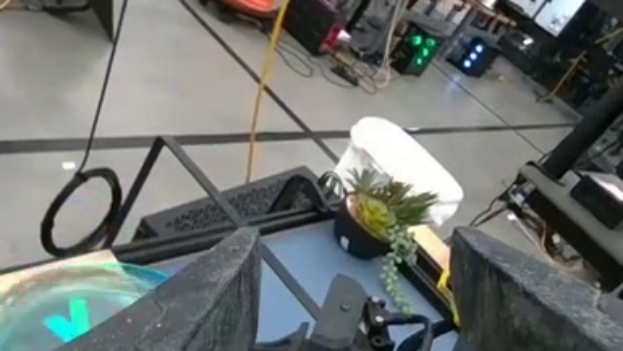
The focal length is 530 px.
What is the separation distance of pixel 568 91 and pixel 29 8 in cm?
451.2

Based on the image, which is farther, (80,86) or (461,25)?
(461,25)

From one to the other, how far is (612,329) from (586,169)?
4.002ft

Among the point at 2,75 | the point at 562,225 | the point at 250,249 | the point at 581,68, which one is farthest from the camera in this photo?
the point at 581,68

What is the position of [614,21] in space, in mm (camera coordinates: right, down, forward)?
(2697, -1370, 4584)

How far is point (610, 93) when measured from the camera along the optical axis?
1.017 meters

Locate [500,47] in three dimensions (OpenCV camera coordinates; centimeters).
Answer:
(184.2, -124.5, 504.6)

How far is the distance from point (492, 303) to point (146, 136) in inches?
91.05

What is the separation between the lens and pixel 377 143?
180.2 centimetres

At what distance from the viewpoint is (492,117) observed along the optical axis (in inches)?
198.55

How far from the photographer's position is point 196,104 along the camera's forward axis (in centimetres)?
269.8

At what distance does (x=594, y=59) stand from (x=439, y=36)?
1435mm

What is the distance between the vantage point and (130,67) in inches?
104.34

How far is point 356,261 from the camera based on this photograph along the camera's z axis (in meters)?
0.751

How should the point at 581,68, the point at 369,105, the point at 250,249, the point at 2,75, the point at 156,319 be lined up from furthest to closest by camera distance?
1. the point at 581,68
2. the point at 369,105
3. the point at 2,75
4. the point at 250,249
5. the point at 156,319

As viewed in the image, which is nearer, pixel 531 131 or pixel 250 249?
pixel 250 249

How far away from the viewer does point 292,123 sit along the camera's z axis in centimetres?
311.1

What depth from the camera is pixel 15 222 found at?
1591 millimetres

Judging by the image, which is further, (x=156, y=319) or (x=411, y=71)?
(x=411, y=71)

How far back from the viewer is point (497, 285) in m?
0.086

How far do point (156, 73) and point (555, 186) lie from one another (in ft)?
7.187

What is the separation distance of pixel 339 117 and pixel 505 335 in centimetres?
343.8

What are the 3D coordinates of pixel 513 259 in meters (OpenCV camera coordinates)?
(0.034, 0.014, 0.088)
